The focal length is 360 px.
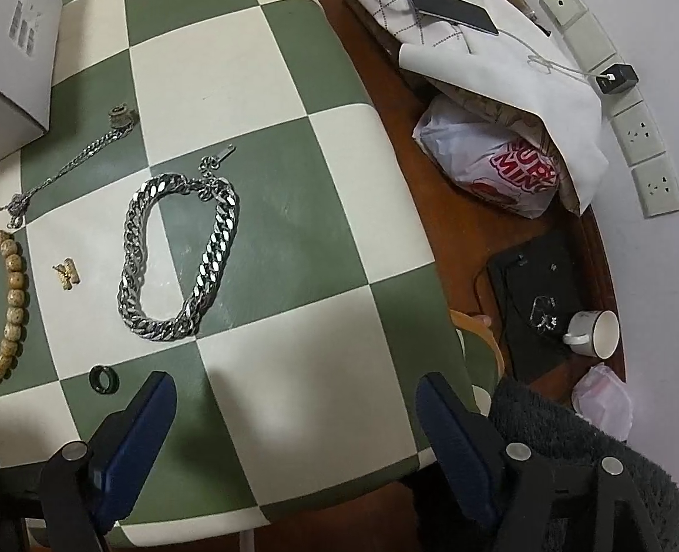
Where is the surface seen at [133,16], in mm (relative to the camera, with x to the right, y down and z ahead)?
(-115, -155, 146)

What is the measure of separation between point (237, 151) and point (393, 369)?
0.385 feet

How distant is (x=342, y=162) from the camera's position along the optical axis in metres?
0.16

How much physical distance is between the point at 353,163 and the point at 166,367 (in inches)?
4.76

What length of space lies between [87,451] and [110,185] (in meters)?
0.12

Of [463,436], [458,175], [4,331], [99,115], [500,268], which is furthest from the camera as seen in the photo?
[500,268]

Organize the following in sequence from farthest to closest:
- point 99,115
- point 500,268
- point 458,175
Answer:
point 500,268
point 458,175
point 99,115

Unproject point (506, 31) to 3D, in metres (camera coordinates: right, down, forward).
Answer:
(0.299, -0.412, 0.468)

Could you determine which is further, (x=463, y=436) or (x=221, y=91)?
(x=221, y=91)

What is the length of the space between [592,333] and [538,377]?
5.69 inches

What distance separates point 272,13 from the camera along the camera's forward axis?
15.8cm

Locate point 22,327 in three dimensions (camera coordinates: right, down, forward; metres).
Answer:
(-0.156, 0.026, 0.127)

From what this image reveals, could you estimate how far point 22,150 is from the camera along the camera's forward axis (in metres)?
0.13

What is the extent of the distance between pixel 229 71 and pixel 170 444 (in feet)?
0.58

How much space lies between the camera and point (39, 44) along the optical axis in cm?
11.6

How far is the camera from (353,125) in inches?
6.22

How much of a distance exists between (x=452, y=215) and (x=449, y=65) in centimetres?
28.4

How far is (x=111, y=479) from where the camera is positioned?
0.06 metres

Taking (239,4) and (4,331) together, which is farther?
(239,4)

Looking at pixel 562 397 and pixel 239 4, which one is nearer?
pixel 239 4

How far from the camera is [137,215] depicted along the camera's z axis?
140 mm

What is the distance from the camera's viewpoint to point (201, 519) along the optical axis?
0.13 meters

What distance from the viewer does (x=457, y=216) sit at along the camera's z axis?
2.109ft
